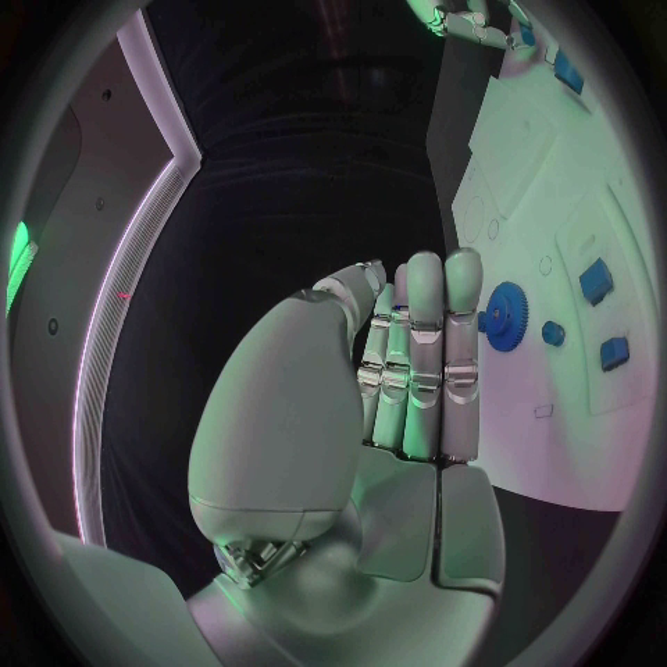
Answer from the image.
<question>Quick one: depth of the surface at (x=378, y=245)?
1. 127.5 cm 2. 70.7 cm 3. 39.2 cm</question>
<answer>2</answer>
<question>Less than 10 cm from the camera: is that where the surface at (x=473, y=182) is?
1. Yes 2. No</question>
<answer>2</answer>
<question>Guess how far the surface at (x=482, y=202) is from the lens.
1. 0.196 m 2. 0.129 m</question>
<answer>1</answer>
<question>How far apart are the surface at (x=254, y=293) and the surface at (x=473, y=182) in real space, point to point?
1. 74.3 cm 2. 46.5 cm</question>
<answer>1</answer>
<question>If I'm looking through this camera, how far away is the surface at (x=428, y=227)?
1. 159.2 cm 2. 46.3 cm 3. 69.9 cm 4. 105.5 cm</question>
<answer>3</answer>
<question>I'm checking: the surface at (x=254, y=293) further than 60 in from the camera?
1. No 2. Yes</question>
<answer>1</answer>
